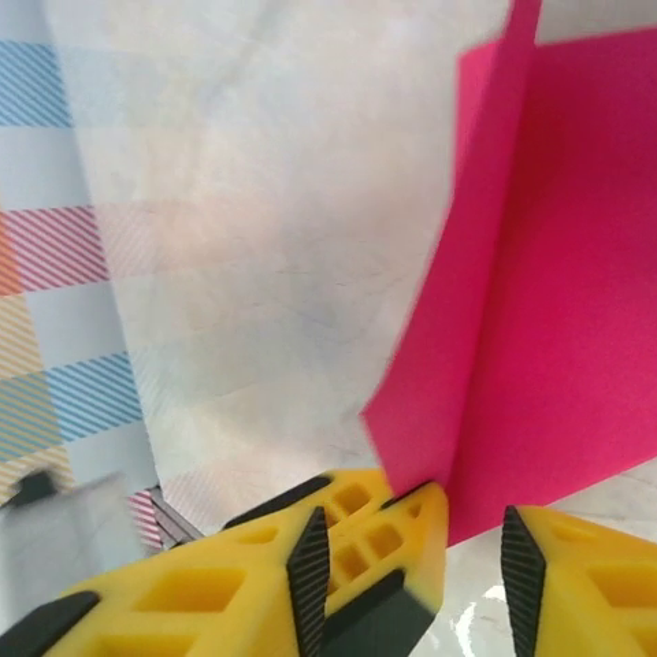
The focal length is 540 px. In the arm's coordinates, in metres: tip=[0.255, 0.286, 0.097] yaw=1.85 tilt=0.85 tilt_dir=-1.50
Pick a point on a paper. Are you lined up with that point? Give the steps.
Paper: at (617, 274)
Where the gripper would land if lowered straight down: (650, 390)
Offset right in the picture ~ -0.013 m
Offset up in the picture ~ 0.032 m
Picture right, in the arm's axes = (cos(yaw), sin(yaw)) = (cos(1.85), sin(1.85)) = (-0.276, 0.961)
Picture up, in the arm's axes = (-sin(yaw), cos(yaw)) = (-0.961, -0.276)
Move = offset right * picture right + offset up * picture up = -0.013 * (-0.276, 0.961) + 0.032 * (-0.961, -0.276) = (-0.027, -0.021) m
Target = tip + move = (0.255, 0.286) + (-0.027, -0.021) = (0.228, 0.265) m
Length of the move = sqrt((-0.027)**2 + (-0.021)**2) = 0.034 m
Lined up (within 0.02 m)? 0.034 >= 0.02, so no
